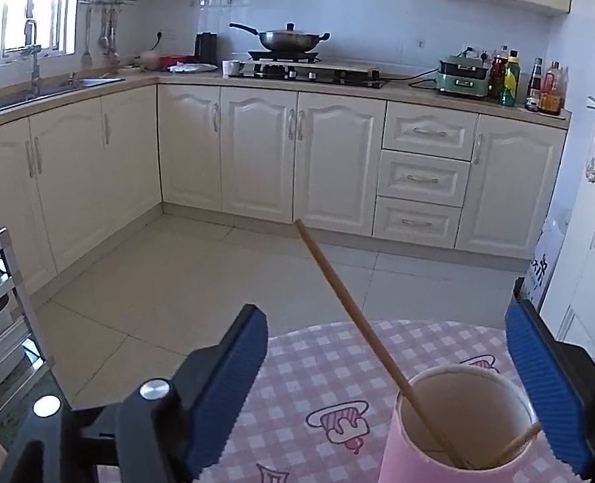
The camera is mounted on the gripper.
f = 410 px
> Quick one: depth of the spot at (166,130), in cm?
200.5 cm
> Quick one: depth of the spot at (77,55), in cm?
189.9 cm
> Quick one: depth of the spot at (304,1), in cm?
197.0 cm
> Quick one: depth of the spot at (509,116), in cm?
144.8 cm
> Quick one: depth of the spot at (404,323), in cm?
41.5 cm
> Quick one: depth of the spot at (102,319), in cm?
142.0 cm
